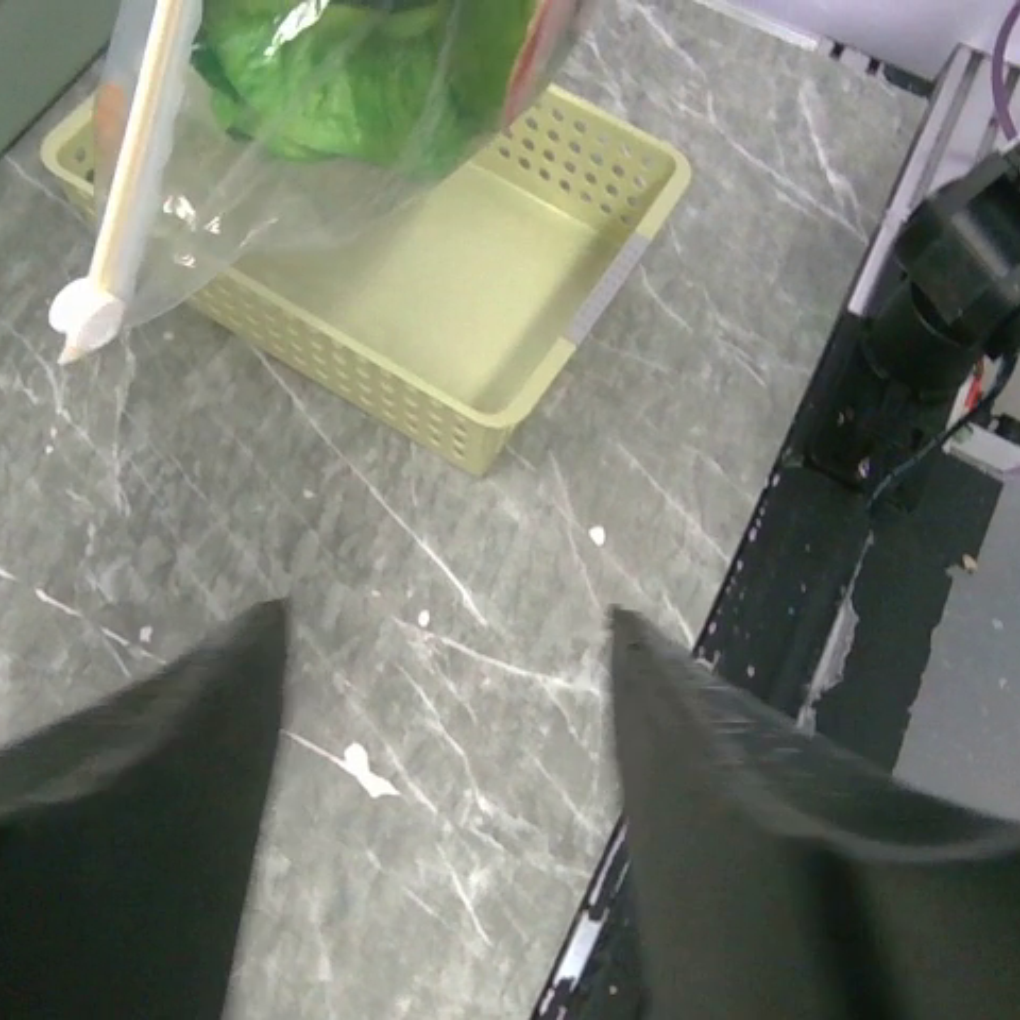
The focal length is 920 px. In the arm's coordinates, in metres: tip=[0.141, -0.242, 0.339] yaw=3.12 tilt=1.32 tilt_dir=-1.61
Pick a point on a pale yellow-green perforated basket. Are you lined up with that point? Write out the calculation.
Pale yellow-green perforated basket: at (434, 317)
Spot straight below the gripper: (412, 834)
Offset right in the image ≈ -0.001 m
Offset up in the image ≈ 0.294 m
Image right, in the arm's axes = (cos(yaw), sin(yaw)) = (cos(3.12), sin(3.12)) = (-1.000, 0.022)
Image up, in the arm's axes = (-sin(yaw), cos(yaw)) = (-0.022, -1.000)
Move = offset right × image right + offset up × image up = -0.001 × (-1.000, 0.022) + 0.294 × (-0.022, -1.000) = (-0.005, -0.294) m
Goal = tip + move = (0.141, -0.242) + (-0.005, -0.294) = (0.136, -0.536) m
Distance to move = √((-0.005)² + (-0.294)²) = 0.294 m
Lined up (within 0.02 m)? 0.294 ≥ 0.02, so no
